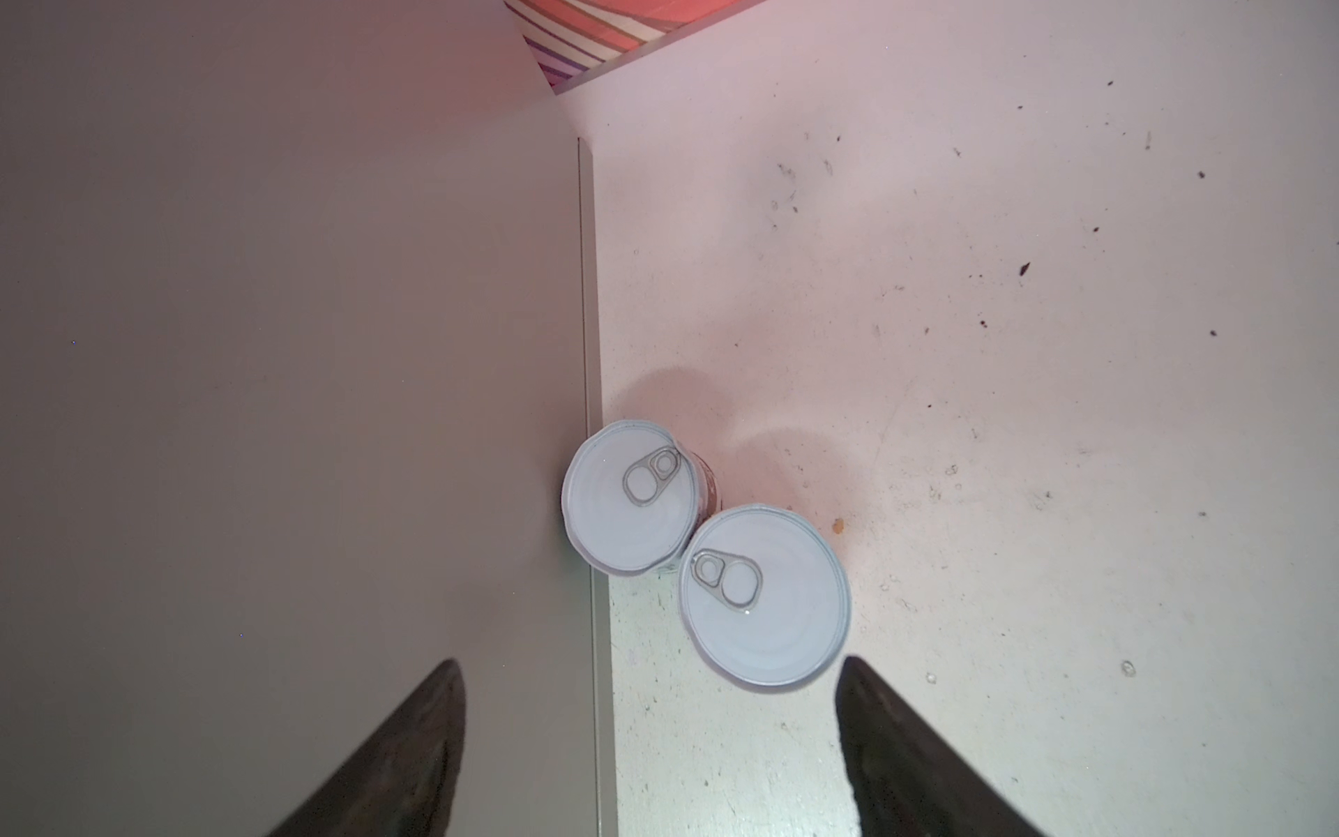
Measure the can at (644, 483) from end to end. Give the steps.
True size: about 7.4 cm
Endpoints: (583, 557), (678, 444)
Size in the image = sqrt((678 - 583)^2 + (557 - 444)^2) = 148 px
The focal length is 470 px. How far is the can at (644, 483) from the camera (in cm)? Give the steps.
Distance from the camera = focal length * true size / size in the image = 470 * 7.4 / 148 = 23.5 cm
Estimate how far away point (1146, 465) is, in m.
0.222
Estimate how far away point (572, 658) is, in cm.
25.0
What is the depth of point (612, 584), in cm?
29.5
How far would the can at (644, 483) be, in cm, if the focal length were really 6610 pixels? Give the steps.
Distance from the camera = focal length * true size / size in the image = 6610 * 7.4 / 148 = 330.5 cm
